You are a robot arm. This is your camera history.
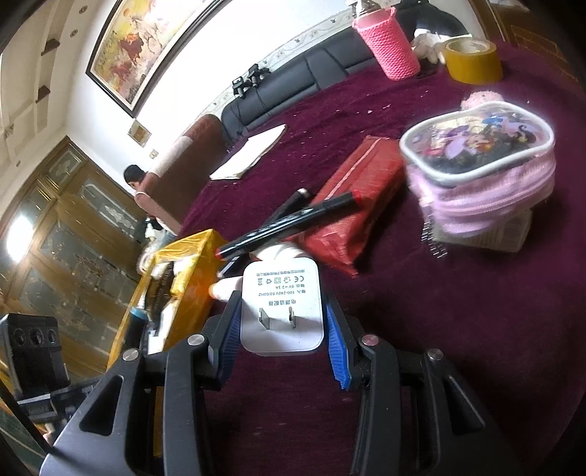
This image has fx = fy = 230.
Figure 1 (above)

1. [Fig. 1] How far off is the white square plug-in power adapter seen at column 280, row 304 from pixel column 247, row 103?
About 156 centimetres.
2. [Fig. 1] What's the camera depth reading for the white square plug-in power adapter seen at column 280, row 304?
About 11 centimetres.
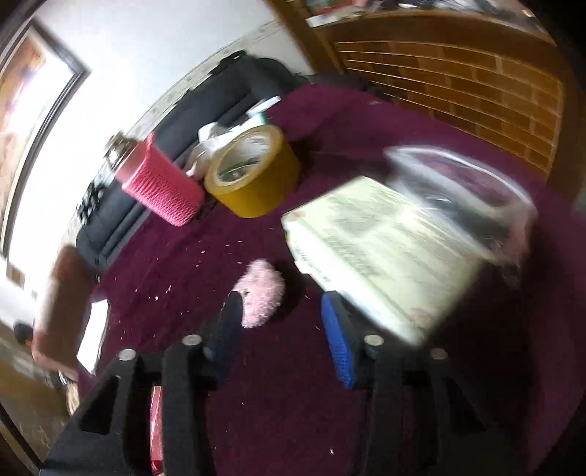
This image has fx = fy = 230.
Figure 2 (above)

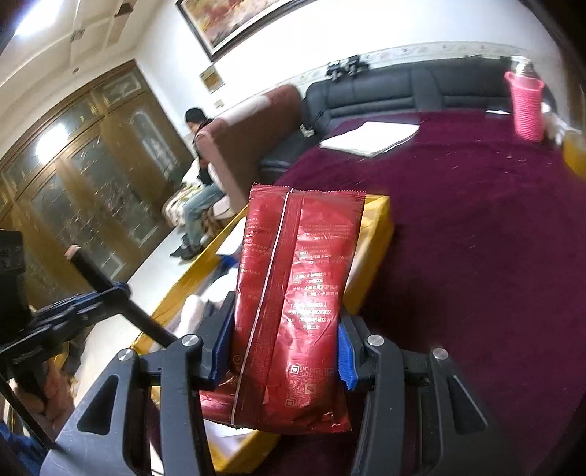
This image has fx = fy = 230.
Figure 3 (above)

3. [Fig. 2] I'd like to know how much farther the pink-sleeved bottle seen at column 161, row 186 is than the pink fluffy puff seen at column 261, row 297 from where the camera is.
About 11 centimetres.
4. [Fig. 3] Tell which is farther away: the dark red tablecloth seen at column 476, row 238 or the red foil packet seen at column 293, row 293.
The dark red tablecloth.
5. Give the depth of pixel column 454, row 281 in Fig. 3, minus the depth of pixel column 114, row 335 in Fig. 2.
-17 centimetres.
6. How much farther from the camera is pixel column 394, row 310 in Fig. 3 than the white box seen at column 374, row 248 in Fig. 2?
6 centimetres.
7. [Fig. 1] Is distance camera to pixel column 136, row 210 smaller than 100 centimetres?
No.
